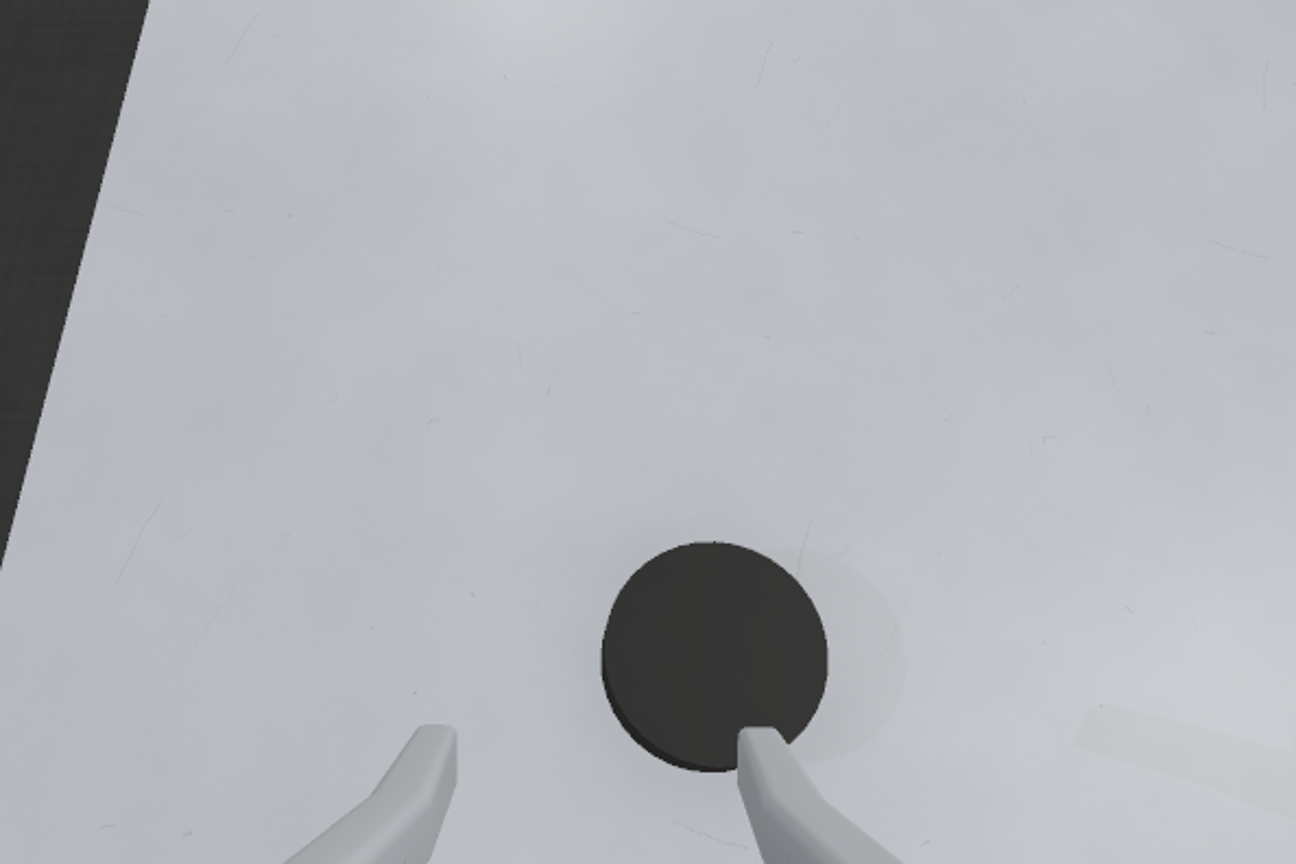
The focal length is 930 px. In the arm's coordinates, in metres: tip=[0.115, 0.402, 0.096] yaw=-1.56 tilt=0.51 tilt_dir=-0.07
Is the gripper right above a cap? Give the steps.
Cap: at (712, 653)
Going straight down, the gripper lands at: (578, 793)
Error right in the image ≈ 0.031 m
Error up in the image ≈ 0.032 m
Image right, in the arm's axes = (cos(yaw), sin(yaw)) = (cos(-1.56), sin(-1.56)) = (0.011, -1.000)
Image up, in the arm's axes = (-sin(yaw), cos(yaw)) = (1.000, 0.011)
Move = error right × image right + error up × image up = 0.031 × (0.011, -1.000) + 0.032 × (1.000, 0.011) = (0.032, -0.031) m
Target = tip + move = (0.115, 0.402) + (0.032, -0.031) = (0.147, 0.371) m
Distance to move = √(0.032² + (-0.031)²) = 0.045 m
Lined up (within 0.02 m)? 0.045 ≥ 0.02, so no
